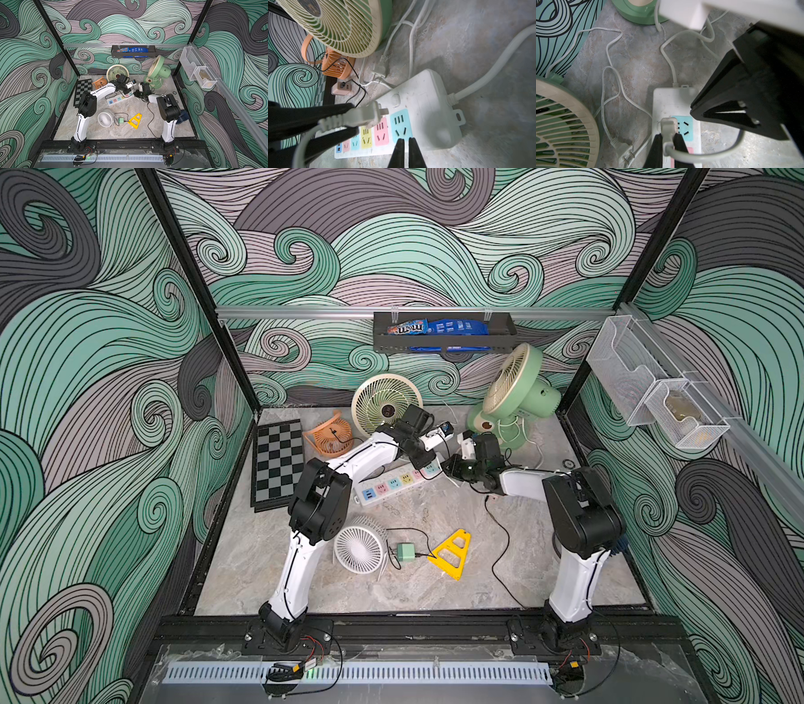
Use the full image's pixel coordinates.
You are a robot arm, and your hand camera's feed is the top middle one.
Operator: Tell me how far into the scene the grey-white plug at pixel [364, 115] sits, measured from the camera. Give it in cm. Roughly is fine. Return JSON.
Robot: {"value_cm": 9}
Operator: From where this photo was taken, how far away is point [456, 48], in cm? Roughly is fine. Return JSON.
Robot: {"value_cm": 13}
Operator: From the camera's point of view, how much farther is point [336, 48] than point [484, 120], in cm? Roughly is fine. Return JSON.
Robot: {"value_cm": 14}
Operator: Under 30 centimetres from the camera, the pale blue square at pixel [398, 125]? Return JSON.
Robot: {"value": true}
